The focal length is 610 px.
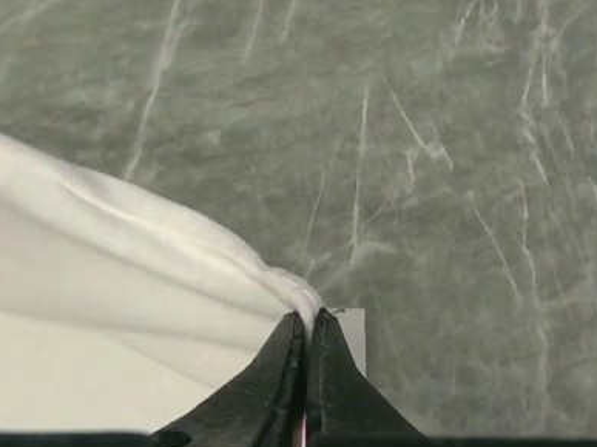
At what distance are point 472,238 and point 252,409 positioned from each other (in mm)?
252

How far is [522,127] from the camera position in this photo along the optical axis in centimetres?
34.4

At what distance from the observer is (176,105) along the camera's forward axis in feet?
1.058

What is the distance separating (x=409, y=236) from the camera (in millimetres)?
314

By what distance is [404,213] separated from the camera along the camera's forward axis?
0.318 meters

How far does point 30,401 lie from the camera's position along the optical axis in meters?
0.266

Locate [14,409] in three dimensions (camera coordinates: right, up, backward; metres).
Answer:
(-0.123, -0.081, -0.264)

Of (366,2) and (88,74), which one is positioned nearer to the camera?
(88,74)

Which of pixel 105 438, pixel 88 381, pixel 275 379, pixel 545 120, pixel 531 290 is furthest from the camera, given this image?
pixel 545 120

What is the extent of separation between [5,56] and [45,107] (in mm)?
35

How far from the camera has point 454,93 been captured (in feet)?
1.134

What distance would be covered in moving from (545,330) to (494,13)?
0.634ft

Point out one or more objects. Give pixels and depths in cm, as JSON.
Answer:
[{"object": "white hem", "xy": [59, 252], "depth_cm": 25.5}]

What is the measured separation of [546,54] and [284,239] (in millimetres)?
200

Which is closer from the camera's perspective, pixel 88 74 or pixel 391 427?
pixel 391 427

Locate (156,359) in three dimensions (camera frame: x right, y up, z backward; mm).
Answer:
(-64, -62, -273)

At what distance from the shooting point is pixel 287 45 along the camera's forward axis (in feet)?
1.122

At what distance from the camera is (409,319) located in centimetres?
30.0
